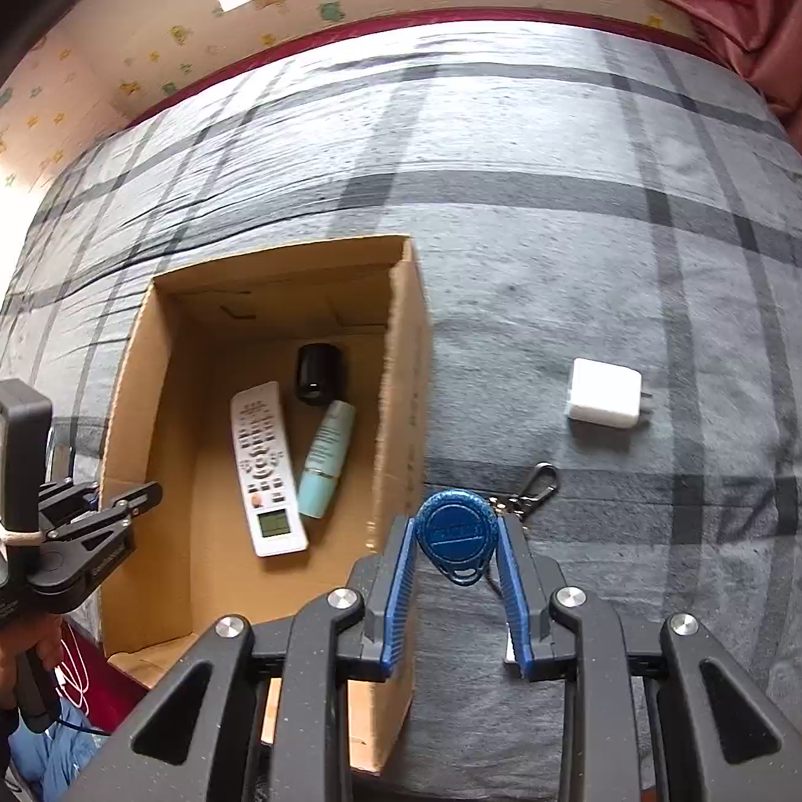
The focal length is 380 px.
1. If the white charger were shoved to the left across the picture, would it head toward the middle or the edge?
the middle
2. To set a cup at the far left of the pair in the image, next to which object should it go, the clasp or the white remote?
the white remote
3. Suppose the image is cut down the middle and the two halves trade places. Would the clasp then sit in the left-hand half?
yes
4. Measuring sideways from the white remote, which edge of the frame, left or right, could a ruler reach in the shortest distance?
left
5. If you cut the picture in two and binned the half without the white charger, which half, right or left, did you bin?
left
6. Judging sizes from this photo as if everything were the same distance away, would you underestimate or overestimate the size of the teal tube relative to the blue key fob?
underestimate
